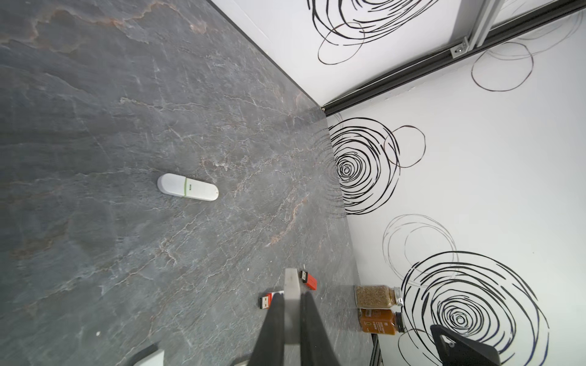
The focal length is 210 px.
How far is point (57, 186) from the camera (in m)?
0.125
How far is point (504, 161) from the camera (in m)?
0.527
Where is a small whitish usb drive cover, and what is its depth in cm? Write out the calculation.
Pixel: (174, 184)
Edges: (157, 180), (218, 195)
Apparent size = sqrt((218 - 157)**2 + (195 - 180)**2) = 63 px
Actual size ~ 5.9 cm
Distance = focal length * actual size / apparent size = 210 * 5.9 / 63 = 19.7 cm
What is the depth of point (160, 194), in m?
0.176
